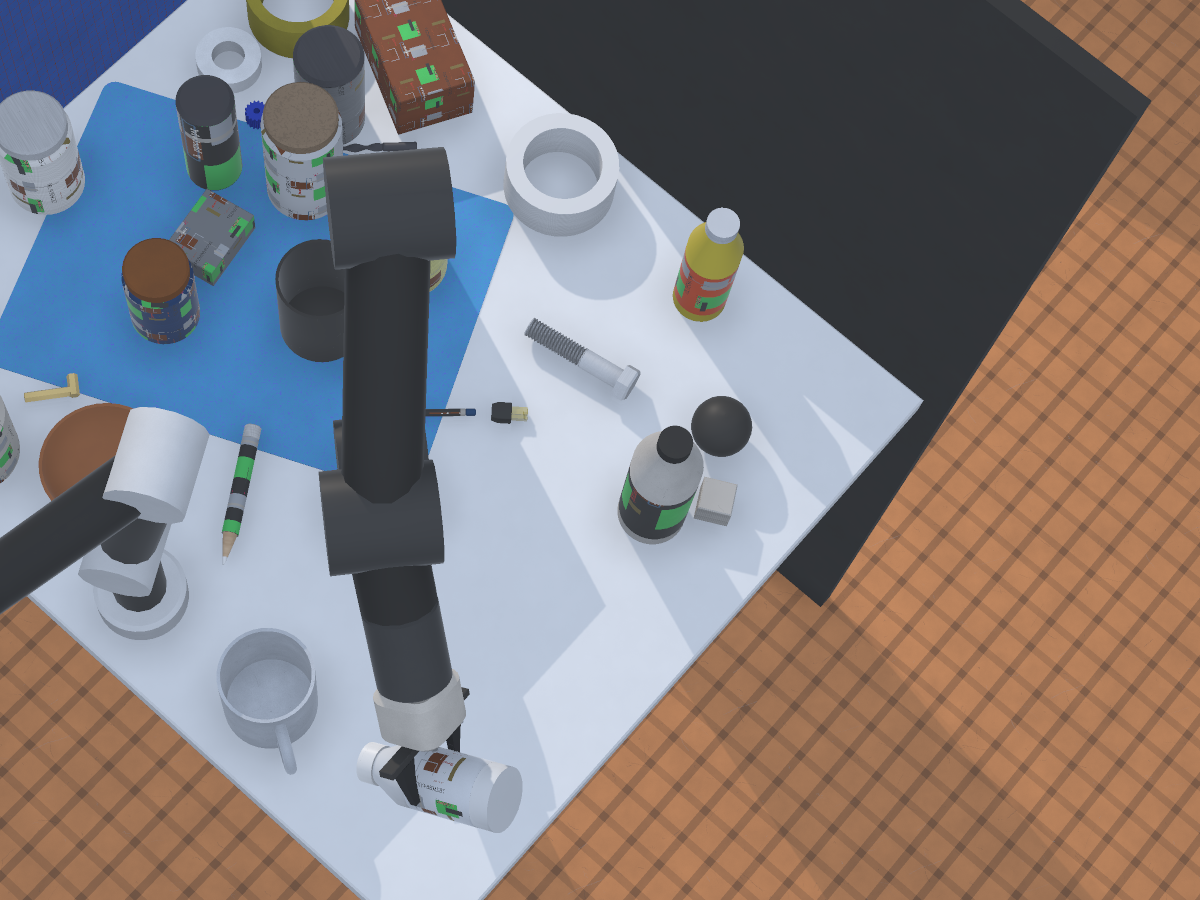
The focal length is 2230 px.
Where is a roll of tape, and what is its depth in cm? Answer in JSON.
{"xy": [572, 142], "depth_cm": 216.3}
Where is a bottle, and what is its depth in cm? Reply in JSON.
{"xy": [451, 785], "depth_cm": 157.6}
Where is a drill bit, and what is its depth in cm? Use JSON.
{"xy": [382, 146], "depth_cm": 216.2}
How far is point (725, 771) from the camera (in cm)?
294.5
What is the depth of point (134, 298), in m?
1.993
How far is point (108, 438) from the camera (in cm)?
203.3
